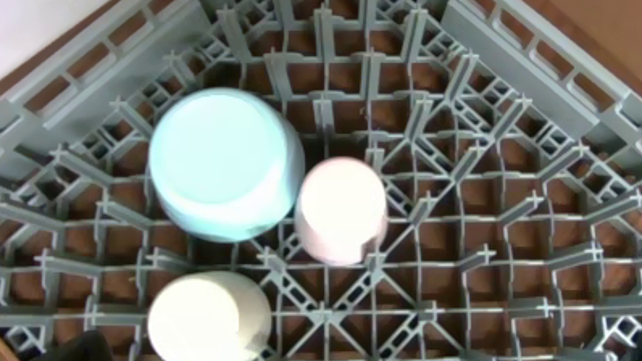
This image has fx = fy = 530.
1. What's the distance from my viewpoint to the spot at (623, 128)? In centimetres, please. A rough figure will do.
The spot at (623, 128) has a depth from the camera of 39cm.
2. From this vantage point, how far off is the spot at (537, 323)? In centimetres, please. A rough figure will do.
The camera is separated from the spot at (537, 323) by 42cm.
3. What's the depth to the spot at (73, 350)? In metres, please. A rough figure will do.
The camera sees the spot at (73, 350) at a depth of 0.09m.
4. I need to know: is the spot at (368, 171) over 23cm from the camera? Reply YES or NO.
YES
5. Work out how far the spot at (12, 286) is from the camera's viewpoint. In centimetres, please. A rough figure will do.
The spot at (12, 286) lies at roughly 45cm from the camera.
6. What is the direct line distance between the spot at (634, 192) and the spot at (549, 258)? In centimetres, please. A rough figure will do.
The distance from the spot at (634, 192) to the spot at (549, 258) is 9cm.
